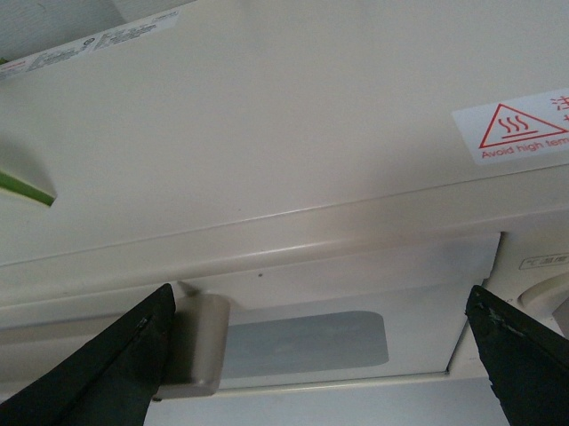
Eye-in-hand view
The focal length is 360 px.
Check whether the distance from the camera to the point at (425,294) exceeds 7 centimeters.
yes
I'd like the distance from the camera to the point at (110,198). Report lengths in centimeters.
around 12.3 centimeters
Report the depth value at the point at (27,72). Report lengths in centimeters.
around 21.8 centimeters
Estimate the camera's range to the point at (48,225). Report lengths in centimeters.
around 12.3 centimeters
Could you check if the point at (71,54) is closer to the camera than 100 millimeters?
no
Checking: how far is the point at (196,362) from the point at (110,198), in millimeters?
around 65 millimeters
